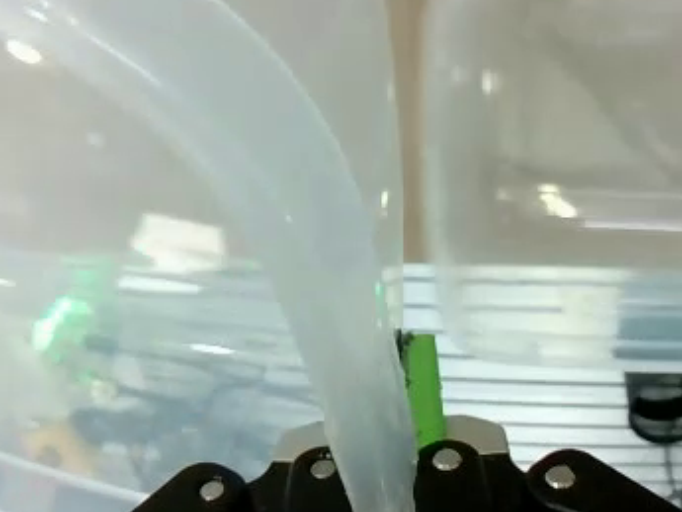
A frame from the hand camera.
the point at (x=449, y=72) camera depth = 378 mm
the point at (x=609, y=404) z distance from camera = 586 mm
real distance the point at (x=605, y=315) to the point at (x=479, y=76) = 183 mm
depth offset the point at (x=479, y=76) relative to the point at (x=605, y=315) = -72 mm
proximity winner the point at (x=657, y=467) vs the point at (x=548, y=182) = The point at (x=548, y=182)
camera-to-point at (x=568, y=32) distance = 352 mm
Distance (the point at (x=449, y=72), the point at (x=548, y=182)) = 88 mm
